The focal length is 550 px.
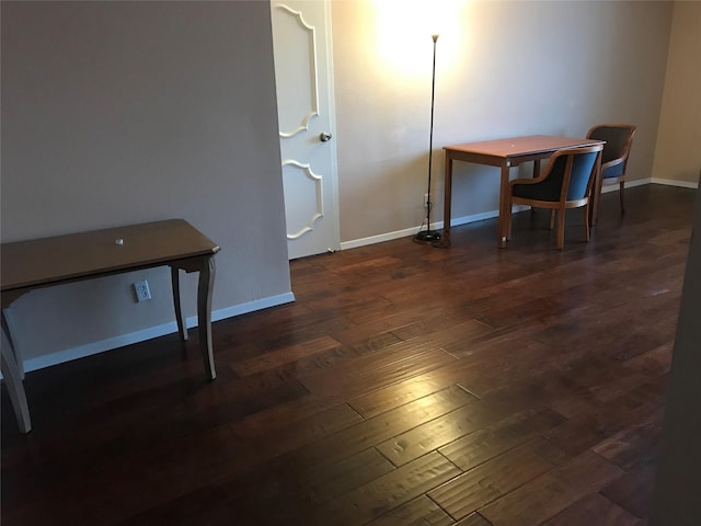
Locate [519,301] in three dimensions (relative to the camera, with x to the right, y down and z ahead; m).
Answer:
(1.01, 0.23, 3.29)

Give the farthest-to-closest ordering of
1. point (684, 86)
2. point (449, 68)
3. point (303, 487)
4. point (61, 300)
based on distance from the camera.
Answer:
point (684, 86)
point (449, 68)
point (61, 300)
point (303, 487)

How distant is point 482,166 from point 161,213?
3.20 m

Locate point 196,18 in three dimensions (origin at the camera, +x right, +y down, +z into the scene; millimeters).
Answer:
(-751, -1195, 2697)

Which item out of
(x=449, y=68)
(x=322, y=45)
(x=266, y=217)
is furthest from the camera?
(x=449, y=68)

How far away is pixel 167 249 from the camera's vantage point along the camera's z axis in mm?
2326

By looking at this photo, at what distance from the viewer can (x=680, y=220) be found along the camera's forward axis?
4953 mm

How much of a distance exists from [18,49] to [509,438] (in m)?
2.55

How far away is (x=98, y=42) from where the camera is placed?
250cm

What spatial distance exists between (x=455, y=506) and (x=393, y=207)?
311 centimetres

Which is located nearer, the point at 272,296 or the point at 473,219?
the point at 272,296

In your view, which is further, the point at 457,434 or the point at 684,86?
the point at 684,86

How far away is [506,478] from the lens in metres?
1.86

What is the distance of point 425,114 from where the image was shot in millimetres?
4535

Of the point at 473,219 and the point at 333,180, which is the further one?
the point at 473,219

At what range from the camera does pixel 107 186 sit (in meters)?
2.66

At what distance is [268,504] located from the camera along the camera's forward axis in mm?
1783

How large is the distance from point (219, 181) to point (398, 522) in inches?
77.0

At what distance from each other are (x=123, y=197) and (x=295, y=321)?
1111 mm

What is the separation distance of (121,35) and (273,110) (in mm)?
820

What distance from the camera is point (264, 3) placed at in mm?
2852

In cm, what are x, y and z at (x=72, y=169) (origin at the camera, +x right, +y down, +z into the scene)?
(-129, -43, 256)

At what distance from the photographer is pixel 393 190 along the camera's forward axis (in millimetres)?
4555
